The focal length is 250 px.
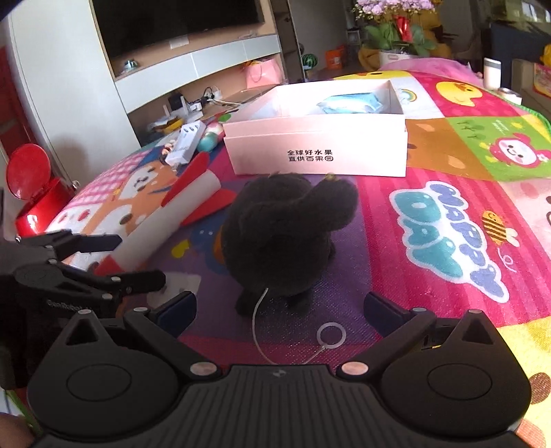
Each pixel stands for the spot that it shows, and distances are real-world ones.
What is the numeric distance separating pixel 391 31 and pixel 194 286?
1298 millimetres

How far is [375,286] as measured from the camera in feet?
0.508

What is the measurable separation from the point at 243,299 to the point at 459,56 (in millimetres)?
4160

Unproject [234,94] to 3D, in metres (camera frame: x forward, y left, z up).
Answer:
(1.993, 0.394, 1.200)

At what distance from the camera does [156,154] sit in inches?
17.72

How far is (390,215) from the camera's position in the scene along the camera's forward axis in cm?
20.0

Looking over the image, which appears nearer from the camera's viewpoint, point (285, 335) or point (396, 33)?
point (285, 335)

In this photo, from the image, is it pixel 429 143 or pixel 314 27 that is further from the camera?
pixel 314 27

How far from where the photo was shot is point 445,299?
5.29 inches

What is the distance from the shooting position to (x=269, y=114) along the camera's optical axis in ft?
1.189

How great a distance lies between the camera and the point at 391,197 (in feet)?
0.713

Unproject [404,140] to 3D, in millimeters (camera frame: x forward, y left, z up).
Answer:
(207, -116, 85)

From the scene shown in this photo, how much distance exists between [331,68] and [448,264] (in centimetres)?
418.6

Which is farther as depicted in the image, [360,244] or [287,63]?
[287,63]

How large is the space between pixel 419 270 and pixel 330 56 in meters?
4.381

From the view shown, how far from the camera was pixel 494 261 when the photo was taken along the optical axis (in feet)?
0.499

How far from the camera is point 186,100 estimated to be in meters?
1.637
